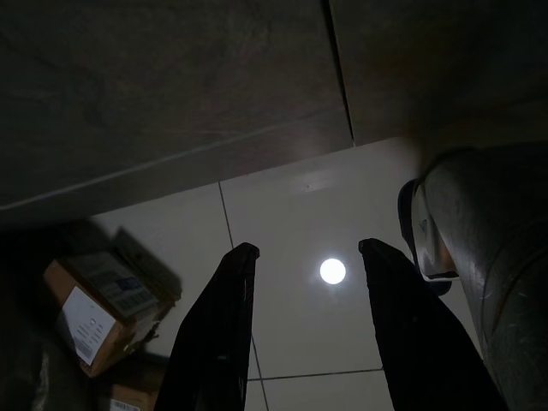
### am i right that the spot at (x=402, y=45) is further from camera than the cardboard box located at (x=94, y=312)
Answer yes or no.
No.

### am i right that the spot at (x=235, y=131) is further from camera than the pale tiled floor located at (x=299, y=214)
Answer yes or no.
No.

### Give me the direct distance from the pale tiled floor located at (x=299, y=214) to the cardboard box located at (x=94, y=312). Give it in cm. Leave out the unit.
39.2

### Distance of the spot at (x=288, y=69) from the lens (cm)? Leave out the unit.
21.6

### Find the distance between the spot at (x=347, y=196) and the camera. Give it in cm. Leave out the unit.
62.9

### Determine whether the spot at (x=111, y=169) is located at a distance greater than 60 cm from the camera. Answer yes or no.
No.

